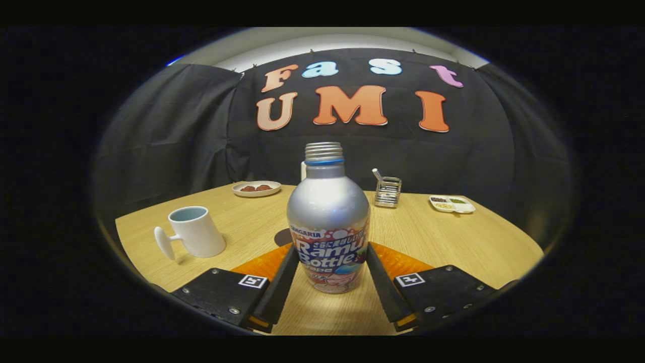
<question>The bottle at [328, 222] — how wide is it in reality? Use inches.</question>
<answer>2.3 inches</answer>
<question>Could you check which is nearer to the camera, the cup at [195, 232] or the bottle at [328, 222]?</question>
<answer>the bottle</answer>
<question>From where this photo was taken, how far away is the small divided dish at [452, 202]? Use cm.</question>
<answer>48.7 centimetres</answer>
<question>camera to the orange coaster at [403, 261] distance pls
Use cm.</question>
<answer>10.1 centimetres</answer>
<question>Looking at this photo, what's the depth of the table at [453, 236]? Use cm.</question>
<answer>28.0 centimetres</answer>
